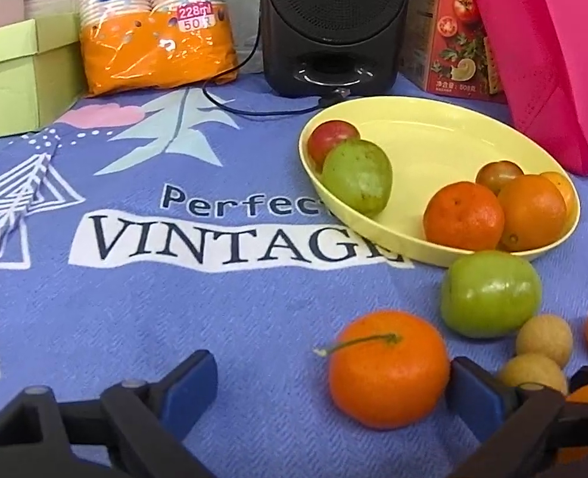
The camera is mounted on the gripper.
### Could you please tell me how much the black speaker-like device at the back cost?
I'm afraid the photo doesn't show what that device cost.

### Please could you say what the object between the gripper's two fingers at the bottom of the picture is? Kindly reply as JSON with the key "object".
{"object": "orange citrus fruit with a green stem"}

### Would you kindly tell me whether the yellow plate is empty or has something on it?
The yellow plate has several pieces of fruit on it.

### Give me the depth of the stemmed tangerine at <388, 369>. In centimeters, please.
12.7 cm

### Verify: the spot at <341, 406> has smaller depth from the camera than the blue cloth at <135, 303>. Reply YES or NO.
YES

